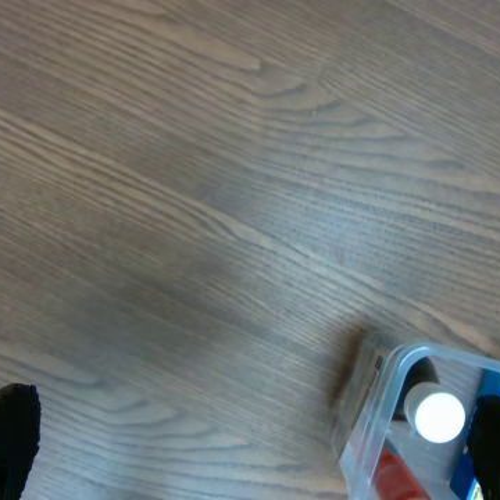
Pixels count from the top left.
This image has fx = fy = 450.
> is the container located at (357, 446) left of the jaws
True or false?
False.
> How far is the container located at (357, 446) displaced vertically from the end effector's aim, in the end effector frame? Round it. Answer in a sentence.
Viewed through the wrist-mounted camera, the container located at (357, 446) is displaced vertically from the gripper's boresight by 17 centimetres down.
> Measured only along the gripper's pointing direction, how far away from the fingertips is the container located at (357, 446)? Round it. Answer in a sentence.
The gripper's remaining advance to be level with the container located at (357, 446) is 13 centimetres.
